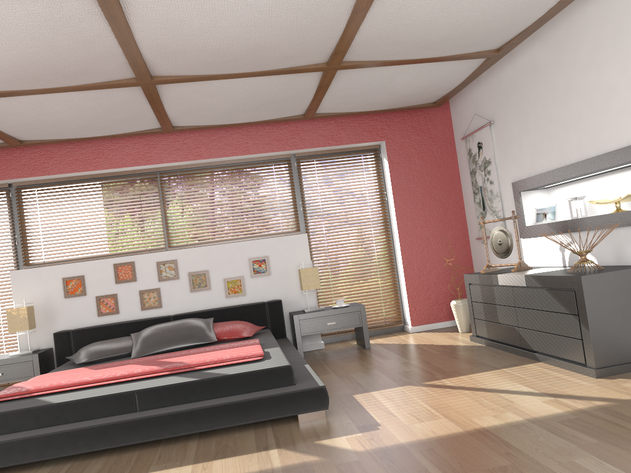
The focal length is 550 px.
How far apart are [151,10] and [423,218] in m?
3.81

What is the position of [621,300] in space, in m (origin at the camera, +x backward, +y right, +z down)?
(-3.30, 1.85, 0.39)

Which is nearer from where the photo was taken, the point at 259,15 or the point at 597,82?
the point at 259,15

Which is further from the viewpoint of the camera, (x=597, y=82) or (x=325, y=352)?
(x=325, y=352)

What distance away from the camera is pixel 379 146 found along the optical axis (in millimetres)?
6171

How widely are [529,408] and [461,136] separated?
3.67 metres

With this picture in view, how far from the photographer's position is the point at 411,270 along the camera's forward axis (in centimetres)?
592

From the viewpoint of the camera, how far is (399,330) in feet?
19.9

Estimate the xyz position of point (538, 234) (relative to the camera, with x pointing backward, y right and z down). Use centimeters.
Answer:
(-464, 190, -2)

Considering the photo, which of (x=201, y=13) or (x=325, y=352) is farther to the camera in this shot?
(x=325, y=352)

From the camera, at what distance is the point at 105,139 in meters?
5.53

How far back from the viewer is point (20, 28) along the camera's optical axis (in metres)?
2.89

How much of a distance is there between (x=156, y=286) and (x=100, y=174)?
133 centimetres

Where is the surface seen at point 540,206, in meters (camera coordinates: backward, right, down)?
(-4.89, 2.02, -0.27)

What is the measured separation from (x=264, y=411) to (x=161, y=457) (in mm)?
590

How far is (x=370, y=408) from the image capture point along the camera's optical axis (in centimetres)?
323

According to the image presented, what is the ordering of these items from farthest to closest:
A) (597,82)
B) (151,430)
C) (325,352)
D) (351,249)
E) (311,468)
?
1. (351,249)
2. (325,352)
3. (597,82)
4. (151,430)
5. (311,468)

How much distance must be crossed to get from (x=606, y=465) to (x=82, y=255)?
507 cm

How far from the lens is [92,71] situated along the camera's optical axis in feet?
11.9

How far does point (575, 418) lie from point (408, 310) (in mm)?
3315

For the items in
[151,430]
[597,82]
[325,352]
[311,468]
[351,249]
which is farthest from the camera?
[351,249]

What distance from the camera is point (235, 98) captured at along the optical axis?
14.8 ft

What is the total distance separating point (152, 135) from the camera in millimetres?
5604
